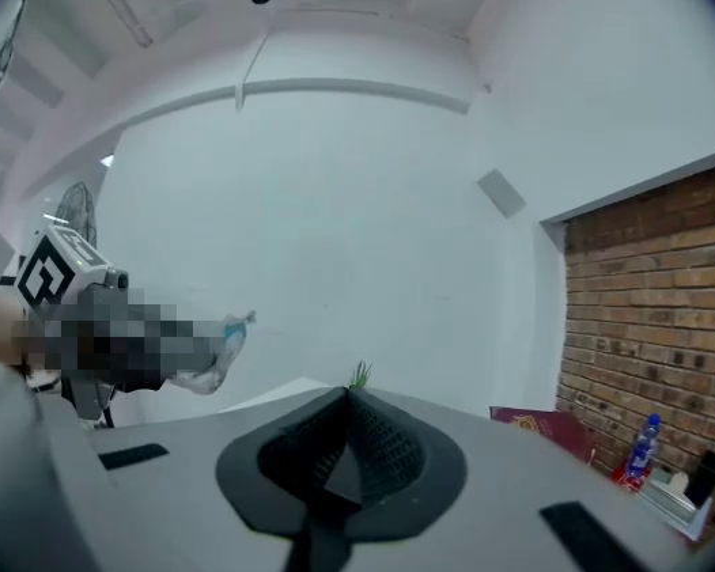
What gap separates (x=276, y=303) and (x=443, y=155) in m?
1.198

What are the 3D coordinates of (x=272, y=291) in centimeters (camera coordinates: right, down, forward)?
(-39.1, 2.6, 89.9)

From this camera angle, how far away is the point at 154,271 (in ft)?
2.790

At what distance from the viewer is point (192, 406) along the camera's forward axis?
825 mm

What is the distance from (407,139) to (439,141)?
203 mm

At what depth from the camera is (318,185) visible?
3.081ft

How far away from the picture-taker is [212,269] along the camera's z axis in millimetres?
881

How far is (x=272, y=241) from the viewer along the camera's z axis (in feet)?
2.984

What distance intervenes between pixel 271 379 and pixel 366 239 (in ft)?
2.633

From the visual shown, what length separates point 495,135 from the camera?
905mm

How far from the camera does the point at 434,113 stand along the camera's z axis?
102.4cm

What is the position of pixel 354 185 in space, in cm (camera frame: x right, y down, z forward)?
(-1.3, -49.8, 95.3)

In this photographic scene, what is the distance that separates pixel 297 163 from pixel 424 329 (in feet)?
3.435

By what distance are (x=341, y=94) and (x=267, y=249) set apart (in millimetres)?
1063

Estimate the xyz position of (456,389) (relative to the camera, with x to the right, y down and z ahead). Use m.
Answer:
(0.508, 0.528, 0.944)

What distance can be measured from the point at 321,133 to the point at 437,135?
672mm

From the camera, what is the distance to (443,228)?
980 mm

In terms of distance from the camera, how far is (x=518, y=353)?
87.9 centimetres
